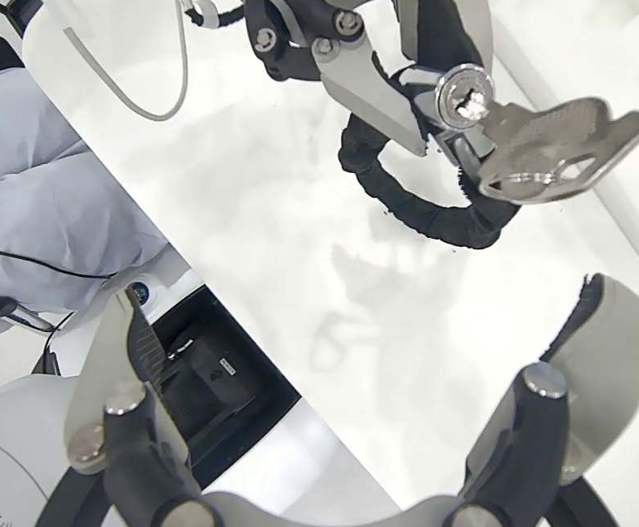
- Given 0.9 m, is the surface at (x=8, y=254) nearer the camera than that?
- Yes
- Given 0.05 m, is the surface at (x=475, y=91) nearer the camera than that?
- No
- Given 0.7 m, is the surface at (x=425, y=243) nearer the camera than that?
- Yes
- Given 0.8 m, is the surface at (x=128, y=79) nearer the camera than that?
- Yes
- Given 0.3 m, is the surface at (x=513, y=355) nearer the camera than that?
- No
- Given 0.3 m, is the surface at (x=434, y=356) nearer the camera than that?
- No
